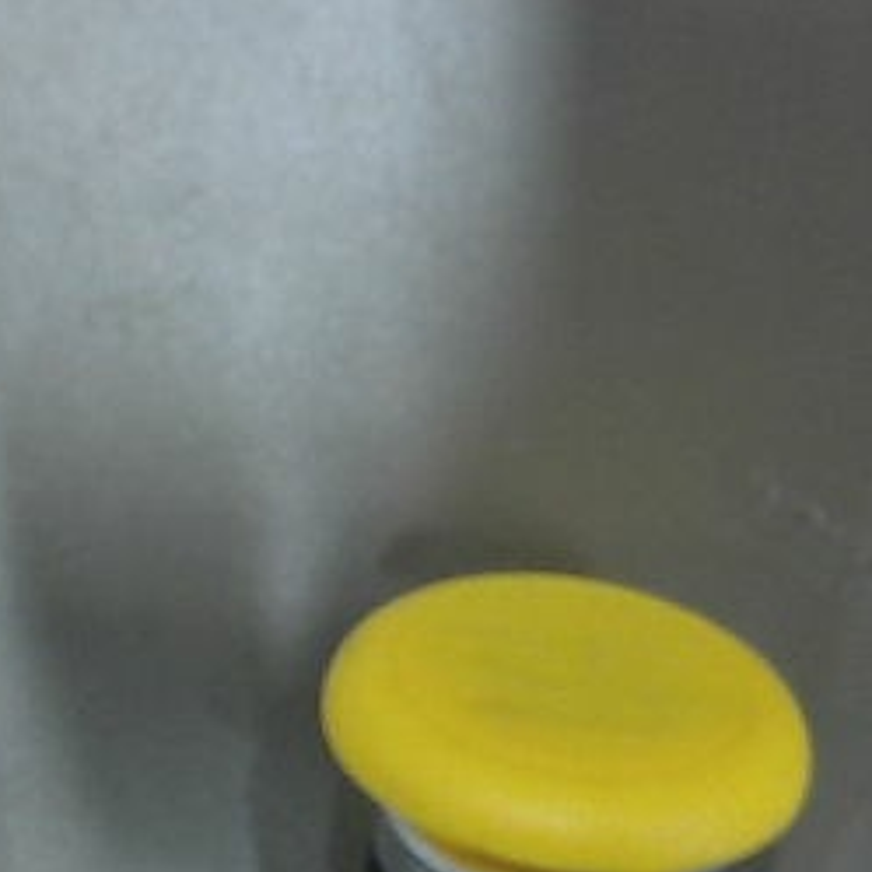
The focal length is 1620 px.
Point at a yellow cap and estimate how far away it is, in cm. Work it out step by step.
Location: (565, 726)
Edge pixels: (327, 730), (807, 730)
Span in pixels = 807 - 327 = 480 px
Physical span ≈ 3.8 cm
Distance = focal length × physical span / span in pixels = 1620 × 3.8 / 480 = 12.8 cm
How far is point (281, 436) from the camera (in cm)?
15.0
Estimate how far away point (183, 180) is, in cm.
14.2
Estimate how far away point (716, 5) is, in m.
0.13
